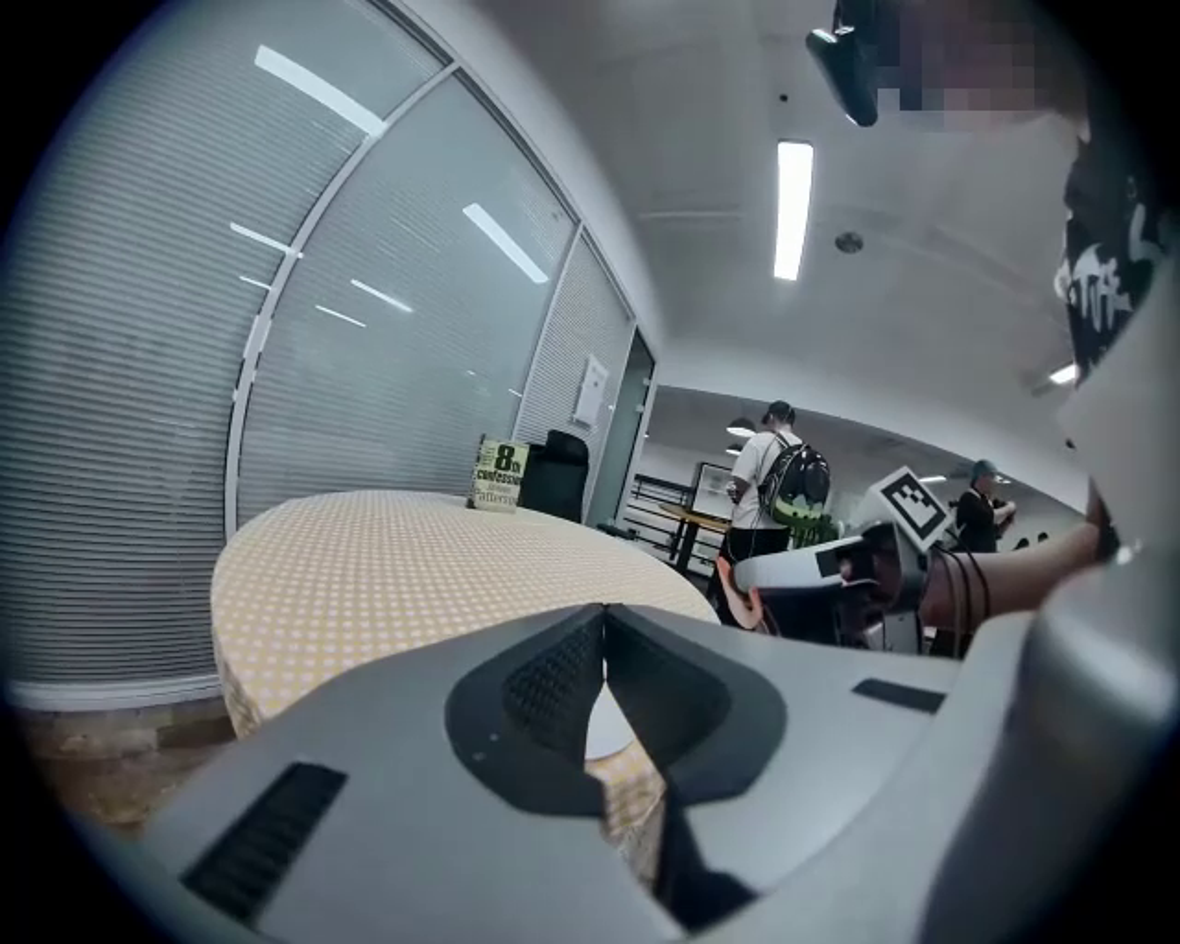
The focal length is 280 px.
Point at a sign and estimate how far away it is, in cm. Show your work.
Location: (498, 474)
Edge pixels: (475, 471), (522, 480)
Apparent span = √((522 - 475)² + (480 - 471)²) = 48 px
Physical span ≈ 15.9 cm
Distance from the camera = focal length × physical span / apparent span = 280 × 15.9 / 48 = 92.8 cm
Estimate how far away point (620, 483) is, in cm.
310.0
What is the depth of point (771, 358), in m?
2.583
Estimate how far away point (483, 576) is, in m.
0.464
